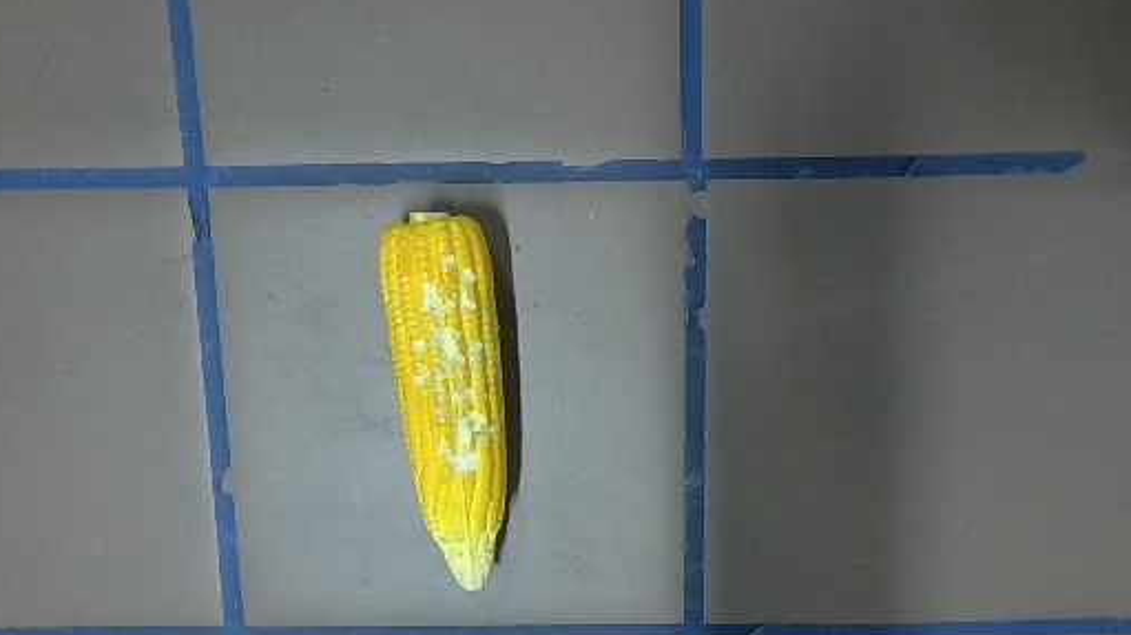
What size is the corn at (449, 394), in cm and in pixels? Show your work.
Real span ≈ 18.2 cm
Edges: (429, 213), (471, 589)
Span in the image = √((471 − 429)² + (589 − 213)²) = 378 px
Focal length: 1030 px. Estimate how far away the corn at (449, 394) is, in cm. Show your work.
Distance from the camera = focal length × real span ÷ span in the image = 1030 × 18.2 ÷ 378 = 49.6 cm
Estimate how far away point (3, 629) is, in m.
0.534
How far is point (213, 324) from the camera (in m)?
0.501
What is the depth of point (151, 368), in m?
0.506
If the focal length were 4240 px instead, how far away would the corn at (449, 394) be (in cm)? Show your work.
Distance from the camera = focal length × real span ÷ span in the image = 4240 × 18.2 ÷ 378 = 204.1 cm
